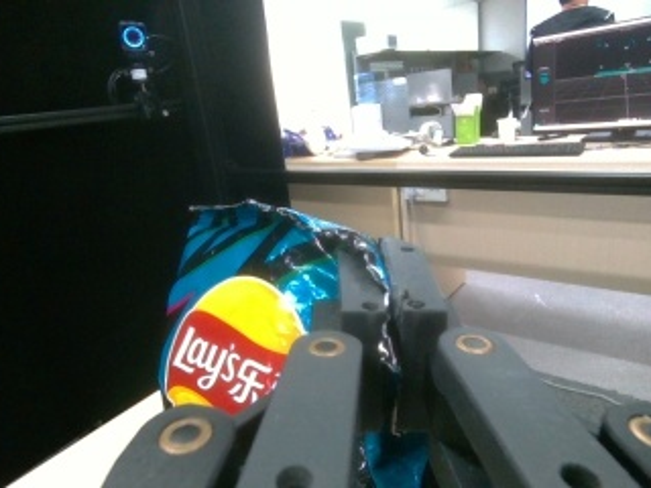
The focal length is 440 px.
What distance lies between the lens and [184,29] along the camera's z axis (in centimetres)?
131.8

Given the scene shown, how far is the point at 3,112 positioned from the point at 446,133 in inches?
62.71

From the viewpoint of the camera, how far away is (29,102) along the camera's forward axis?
113.7 cm

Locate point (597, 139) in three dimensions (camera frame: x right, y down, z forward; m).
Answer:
(0.978, -0.377, 1.563)

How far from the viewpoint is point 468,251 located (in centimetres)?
164.0

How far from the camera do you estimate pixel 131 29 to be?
1255 mm

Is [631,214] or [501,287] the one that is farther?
[501,287]

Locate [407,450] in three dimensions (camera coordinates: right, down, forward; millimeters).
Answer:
(16, 41, 87)

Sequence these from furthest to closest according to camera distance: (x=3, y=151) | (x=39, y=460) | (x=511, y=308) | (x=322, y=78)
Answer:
1. (x=322, y=78)
2. (x=511, y=308)
3. (x=39, y=460)
4. (x=3, y=151)

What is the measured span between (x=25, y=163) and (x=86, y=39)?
379 millimetres

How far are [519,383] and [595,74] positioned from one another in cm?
182.6

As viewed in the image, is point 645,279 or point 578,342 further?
point 578,342

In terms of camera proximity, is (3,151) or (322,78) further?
(322,78)

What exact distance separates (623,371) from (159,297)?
160.5 centimetres

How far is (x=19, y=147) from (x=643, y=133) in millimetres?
1915

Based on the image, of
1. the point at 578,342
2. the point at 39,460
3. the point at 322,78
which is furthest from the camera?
the point at 322,78

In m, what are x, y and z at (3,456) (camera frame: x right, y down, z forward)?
(-0.848, 0.560, 1.174)

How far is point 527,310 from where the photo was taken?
6.398 ft

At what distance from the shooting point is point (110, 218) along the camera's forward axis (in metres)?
1.323

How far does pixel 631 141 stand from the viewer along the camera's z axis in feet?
4.860

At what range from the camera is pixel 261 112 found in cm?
140.7

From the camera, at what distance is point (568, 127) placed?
1.626 meters

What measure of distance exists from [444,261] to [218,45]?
110.6 centimetres
